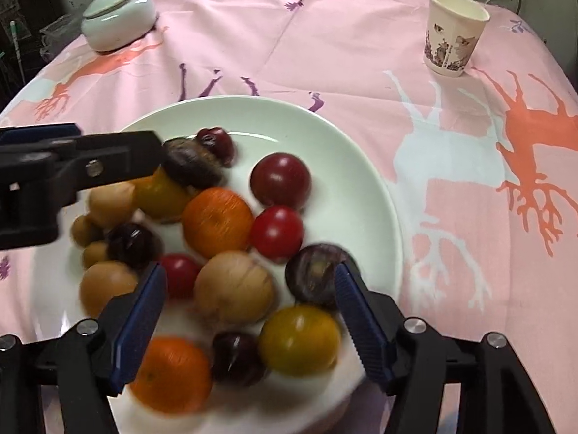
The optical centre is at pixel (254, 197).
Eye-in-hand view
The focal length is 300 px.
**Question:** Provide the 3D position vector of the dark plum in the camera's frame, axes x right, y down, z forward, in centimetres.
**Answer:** (3.3, 4.5, 15.5)

